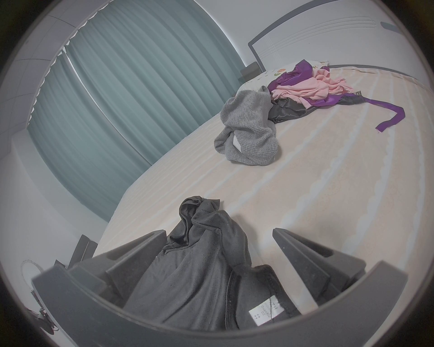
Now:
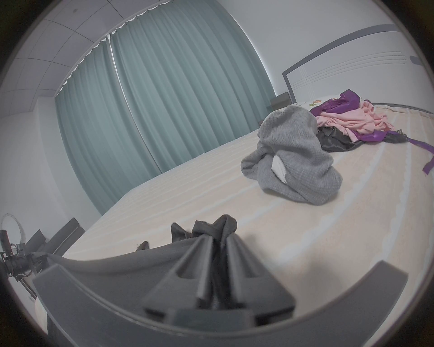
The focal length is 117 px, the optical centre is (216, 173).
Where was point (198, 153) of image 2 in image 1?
[180, 138]
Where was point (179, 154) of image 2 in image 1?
[163, 143]
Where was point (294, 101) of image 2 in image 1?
[264, 69]
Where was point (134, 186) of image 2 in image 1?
[129, 185]
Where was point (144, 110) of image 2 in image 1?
[118, 110]
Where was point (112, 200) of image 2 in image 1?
[113, 205]
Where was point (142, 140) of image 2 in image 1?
[124, 139]
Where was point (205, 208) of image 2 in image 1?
[193, 183]
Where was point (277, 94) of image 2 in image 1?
[246, 65]
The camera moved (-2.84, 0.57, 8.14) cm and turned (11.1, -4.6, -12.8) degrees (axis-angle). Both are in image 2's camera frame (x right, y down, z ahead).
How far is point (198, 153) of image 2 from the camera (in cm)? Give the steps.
Match in image 1: (180, 138)
Lens distortion: small
With the camera's turn undone = (180, 138) rotated by (-11.1, 4.6, 12.8) degrees = (197, 156)
Parallax in y = 156 - 153 = 3 px, too small to triangulate
Depth: about 137.0 cm
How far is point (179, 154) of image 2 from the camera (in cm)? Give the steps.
Match in image 1: (163, 143)
Lens distortion: small
With the camera's turn undone = (163, 143) rotated by (-11.1, 4.6, 12.8) degrees = (181, 157)
Parallax in y = 157 - 154 = 3 px, too small to triangulate
Depth: about 135.2 cm
